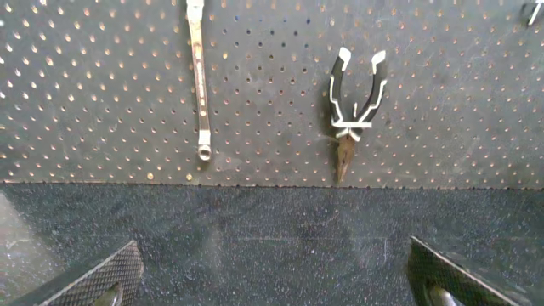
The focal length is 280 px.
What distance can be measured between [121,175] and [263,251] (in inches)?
8.65

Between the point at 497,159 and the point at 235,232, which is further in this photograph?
the point at 497,159

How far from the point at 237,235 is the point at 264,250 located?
3.5 cm

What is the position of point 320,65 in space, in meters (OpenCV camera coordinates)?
(0.061, -0.100, 0.313)

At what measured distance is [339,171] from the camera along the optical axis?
370 mm

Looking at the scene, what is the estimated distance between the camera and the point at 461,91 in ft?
1.082

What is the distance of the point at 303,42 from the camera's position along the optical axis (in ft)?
0.993

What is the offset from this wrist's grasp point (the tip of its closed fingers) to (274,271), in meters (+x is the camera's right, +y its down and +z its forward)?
(0.008, 0.078, 0.170)

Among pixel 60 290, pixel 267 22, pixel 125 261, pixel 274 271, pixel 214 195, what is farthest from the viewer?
pixel 214 195

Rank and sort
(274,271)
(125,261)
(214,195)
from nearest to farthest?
(125,261), (274,271), (214,195)

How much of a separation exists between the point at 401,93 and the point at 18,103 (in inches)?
17.96

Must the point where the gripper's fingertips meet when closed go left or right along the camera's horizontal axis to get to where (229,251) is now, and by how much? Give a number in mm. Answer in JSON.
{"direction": "left", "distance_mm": 39}

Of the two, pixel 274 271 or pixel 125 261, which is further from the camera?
pixel 274 271

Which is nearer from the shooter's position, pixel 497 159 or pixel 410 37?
pixel 410 37

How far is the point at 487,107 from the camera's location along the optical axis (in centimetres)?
34.0

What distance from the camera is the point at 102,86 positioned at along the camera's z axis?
32.0 cm

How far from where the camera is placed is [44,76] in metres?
0.312

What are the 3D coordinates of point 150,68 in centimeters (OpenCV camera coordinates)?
(-13.0, -9.7, 31.1)

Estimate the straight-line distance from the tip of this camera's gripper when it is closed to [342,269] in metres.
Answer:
0.206

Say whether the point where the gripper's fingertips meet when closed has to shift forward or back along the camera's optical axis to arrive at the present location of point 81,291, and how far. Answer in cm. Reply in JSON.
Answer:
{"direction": "back", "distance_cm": 2.4}

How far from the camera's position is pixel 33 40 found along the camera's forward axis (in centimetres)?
29.5

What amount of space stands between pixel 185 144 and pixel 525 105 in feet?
1.405

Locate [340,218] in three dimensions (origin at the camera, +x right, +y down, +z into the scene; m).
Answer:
(0.090, 0.078, 0.332)

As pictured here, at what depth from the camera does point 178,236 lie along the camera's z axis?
0.979 ft

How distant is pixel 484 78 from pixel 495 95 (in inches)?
1.16

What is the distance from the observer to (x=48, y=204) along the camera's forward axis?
1.094 feet

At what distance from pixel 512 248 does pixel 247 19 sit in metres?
0.383
